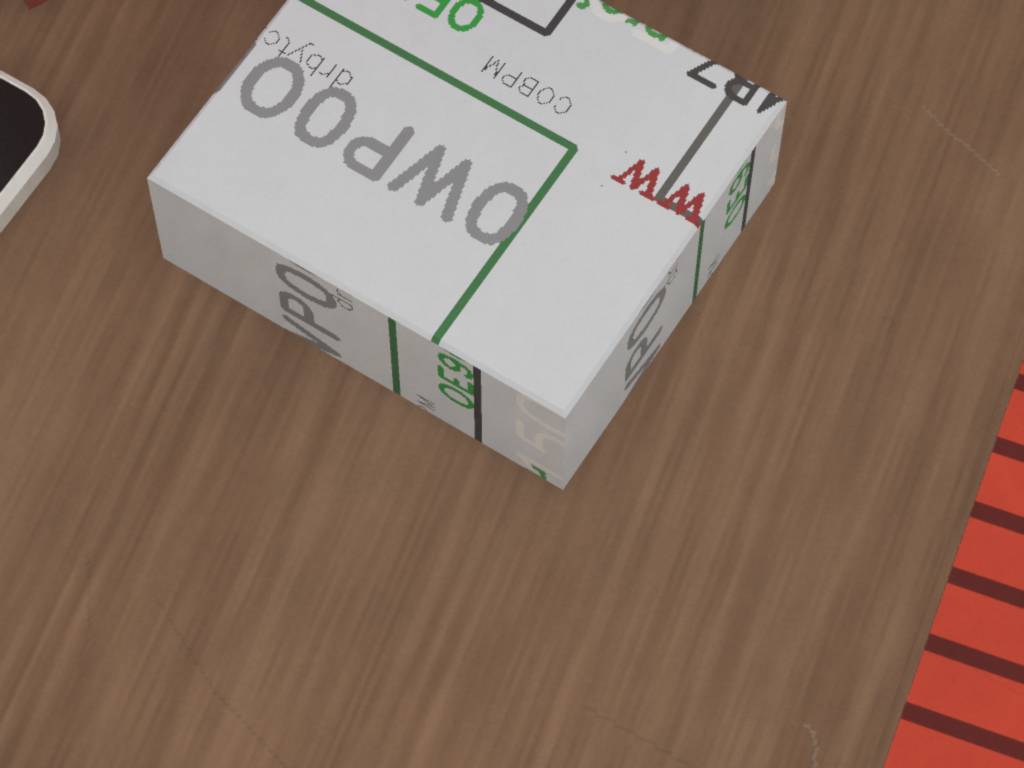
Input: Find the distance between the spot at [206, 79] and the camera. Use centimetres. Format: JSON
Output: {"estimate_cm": 60.9}
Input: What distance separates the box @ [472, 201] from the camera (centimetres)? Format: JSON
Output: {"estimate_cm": 56.2}
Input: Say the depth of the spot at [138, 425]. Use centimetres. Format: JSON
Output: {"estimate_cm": 57.7}
